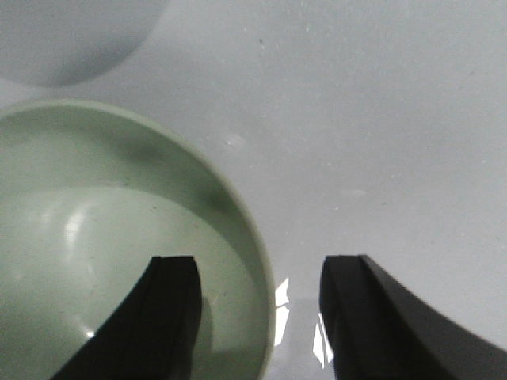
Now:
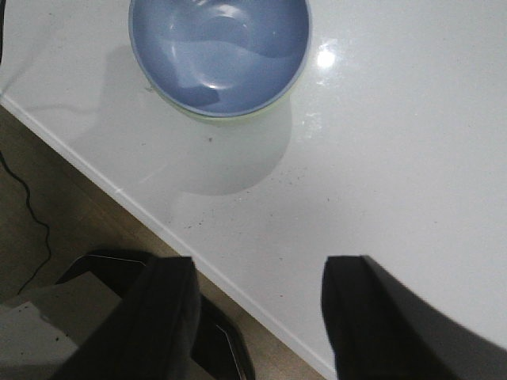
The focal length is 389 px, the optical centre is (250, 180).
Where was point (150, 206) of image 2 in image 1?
out of view
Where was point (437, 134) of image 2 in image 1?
out of view
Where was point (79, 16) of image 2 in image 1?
out of view
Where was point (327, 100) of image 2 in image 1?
hidden
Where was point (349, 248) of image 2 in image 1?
out of view
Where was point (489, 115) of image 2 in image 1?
out of view
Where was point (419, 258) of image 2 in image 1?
out of view
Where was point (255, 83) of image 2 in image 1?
hidden
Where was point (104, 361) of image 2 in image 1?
on the gripper
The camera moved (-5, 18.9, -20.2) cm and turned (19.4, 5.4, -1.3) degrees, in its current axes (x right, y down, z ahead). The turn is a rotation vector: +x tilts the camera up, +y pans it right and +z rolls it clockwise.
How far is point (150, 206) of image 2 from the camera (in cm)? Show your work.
Same point in image 1: out of view, so can't triangulate
Depth by eye ≈ 33.9 cm
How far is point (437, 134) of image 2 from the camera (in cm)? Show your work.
Same point in image 1: out of view, so can't triangulate
Depth by eye ≈ 35.3 cm
